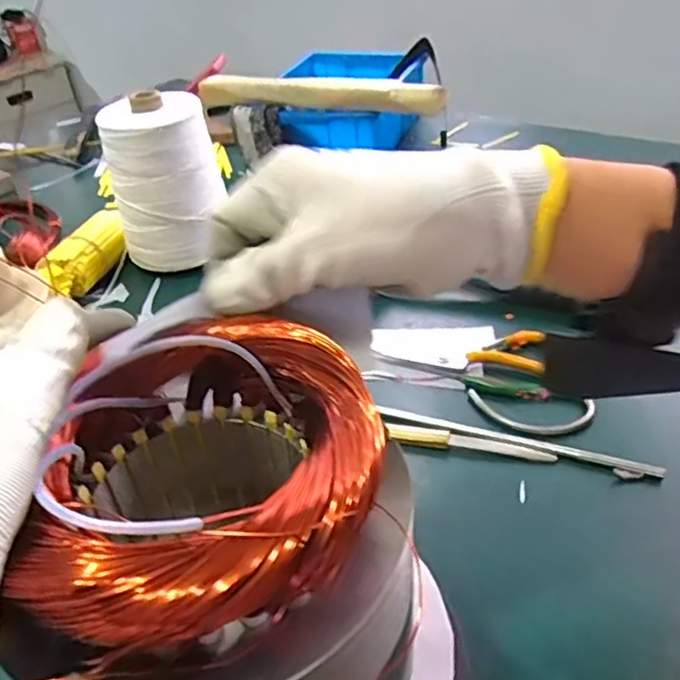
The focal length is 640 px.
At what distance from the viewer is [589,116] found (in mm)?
1663

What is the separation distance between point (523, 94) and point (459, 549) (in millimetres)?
1579

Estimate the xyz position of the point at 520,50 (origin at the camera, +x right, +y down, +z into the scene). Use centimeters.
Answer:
(43.4, -69.7, 154.4)

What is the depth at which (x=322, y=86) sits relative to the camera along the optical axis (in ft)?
2.629

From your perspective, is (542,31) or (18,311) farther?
(542,31)

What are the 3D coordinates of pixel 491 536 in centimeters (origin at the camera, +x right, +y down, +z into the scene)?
(9.3, 12.0, 39.2)

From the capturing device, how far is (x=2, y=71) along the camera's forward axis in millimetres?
2389

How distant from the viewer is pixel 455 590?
35.8cm

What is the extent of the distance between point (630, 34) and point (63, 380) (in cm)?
152.9

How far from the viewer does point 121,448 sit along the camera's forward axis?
26.2 centimetres

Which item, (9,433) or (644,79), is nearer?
(9,433)

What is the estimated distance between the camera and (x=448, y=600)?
353 millimetres

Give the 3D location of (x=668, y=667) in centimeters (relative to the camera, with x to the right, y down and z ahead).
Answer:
(16.9, 16.8, 32.9)

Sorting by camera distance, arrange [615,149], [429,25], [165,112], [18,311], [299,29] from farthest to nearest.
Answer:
[299,29] → [429,25] → [615,149] → [165,112] → [18,311]

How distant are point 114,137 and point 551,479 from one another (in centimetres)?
49.0

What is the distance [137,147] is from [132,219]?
74 mm

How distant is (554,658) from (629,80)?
1513mm

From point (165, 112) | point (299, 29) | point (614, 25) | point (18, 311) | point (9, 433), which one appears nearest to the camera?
point (9, 433)

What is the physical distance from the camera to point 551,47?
4.936 feet

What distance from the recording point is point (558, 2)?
1.361 meters

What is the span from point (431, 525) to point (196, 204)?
0.426 meters

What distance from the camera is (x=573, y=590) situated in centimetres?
36.5
